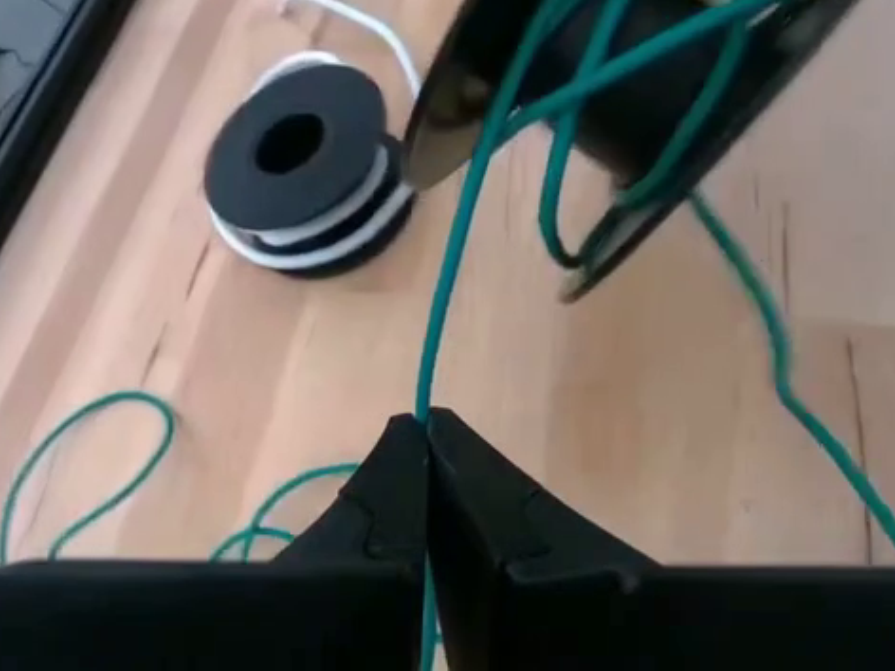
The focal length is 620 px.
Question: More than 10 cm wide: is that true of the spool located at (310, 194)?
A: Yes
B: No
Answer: B

